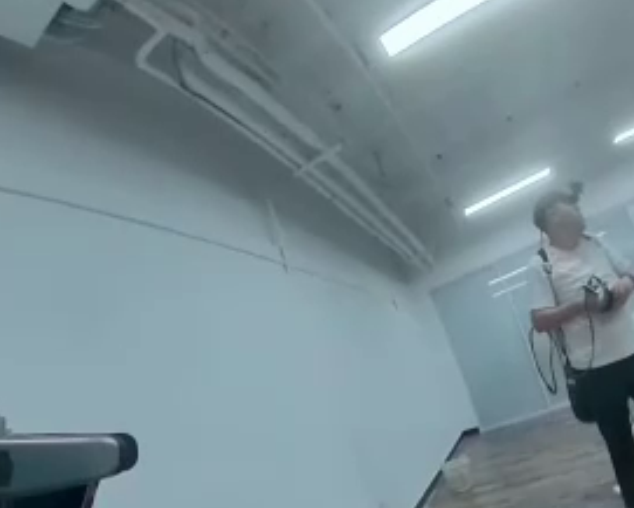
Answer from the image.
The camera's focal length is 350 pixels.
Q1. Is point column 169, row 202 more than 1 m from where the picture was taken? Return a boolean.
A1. True

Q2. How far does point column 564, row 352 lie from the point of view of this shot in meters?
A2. ~1.48 m

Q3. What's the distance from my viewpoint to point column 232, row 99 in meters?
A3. ~1.89 m

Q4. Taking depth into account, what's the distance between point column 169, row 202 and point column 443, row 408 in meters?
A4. ~3.96 m

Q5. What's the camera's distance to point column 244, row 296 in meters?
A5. ~1.88 m

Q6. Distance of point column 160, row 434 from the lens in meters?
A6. ~1.04 m

